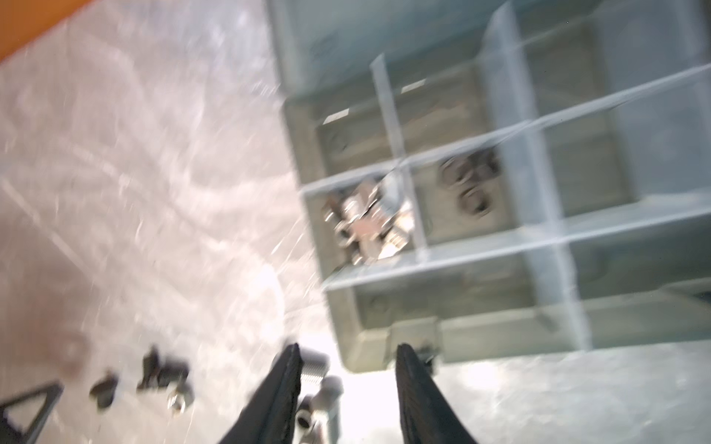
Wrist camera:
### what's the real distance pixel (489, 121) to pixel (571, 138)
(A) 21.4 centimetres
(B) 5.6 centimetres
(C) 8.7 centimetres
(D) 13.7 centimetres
B

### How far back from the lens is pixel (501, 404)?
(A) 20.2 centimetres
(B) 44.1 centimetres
A

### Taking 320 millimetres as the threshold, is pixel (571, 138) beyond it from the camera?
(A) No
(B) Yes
A

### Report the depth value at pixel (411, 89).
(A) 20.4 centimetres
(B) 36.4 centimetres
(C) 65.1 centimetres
A

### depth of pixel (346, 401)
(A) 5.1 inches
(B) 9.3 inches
B

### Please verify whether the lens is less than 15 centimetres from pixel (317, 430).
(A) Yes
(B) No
B

